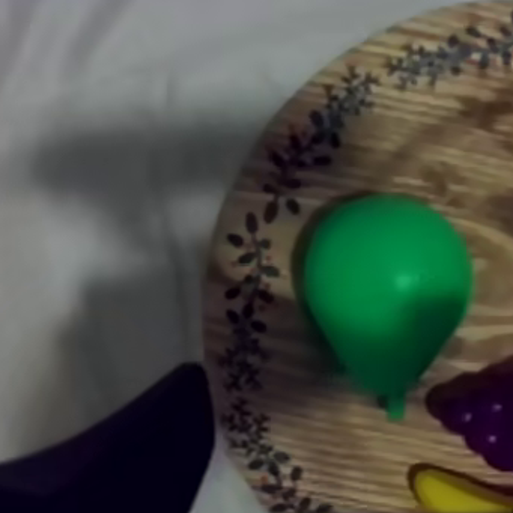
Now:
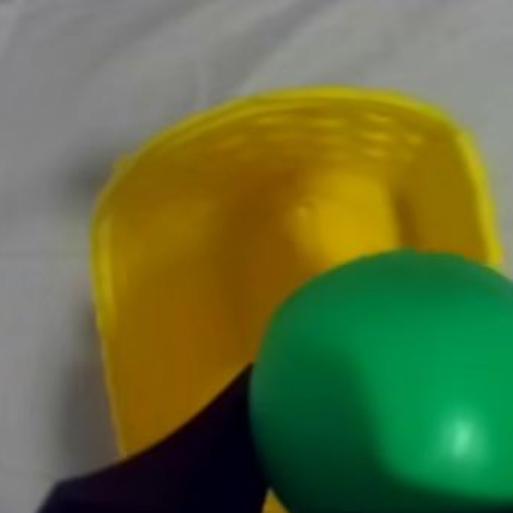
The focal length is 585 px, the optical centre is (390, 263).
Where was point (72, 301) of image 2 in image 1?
out of view
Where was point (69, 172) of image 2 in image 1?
out of view
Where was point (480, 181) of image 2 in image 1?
out of view
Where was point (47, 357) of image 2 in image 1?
out of view
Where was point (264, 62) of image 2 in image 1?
out of view
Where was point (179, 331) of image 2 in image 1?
out of view
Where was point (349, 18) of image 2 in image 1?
out of view
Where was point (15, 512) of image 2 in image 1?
out of view
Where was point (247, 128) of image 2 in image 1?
out of view
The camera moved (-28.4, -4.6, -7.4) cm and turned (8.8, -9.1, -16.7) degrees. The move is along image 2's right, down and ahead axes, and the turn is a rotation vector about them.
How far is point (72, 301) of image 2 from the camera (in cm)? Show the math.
Same point in image 1: out of view, so can't triangulate
Depth ~ 37.5 cm
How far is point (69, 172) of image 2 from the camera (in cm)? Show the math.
Same point in image 1: out of view, so can't triangulate
Depth ~ 38.3 cm
